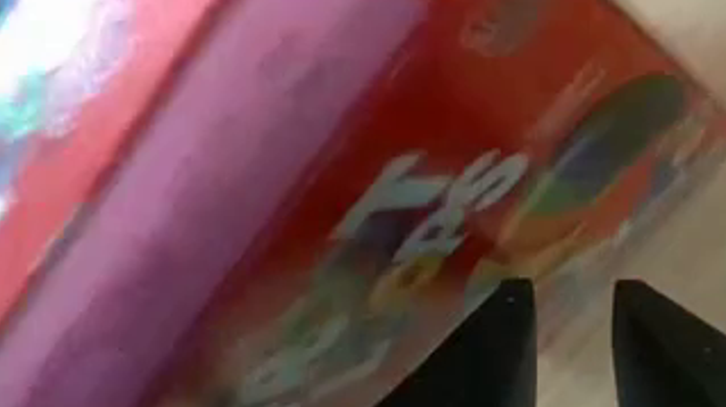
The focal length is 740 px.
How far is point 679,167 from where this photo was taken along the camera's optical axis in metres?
0.132

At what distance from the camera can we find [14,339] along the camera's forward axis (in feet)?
0.209

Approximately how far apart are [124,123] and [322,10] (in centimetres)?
1.7

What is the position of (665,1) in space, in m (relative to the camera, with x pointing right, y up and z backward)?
(0.067, 0.045, -0.154)

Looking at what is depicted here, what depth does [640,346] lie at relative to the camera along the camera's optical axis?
8.3 centimetres

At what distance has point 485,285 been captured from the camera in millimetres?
106

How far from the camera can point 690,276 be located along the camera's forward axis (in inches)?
5.86

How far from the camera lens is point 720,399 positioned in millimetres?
64

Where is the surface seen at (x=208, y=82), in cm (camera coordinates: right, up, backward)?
(-1.1, 0.9, -5.6)

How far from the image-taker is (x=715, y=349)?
0.075m

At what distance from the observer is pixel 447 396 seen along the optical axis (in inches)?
2.72

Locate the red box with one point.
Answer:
[299, 153]

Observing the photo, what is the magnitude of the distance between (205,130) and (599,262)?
103mm
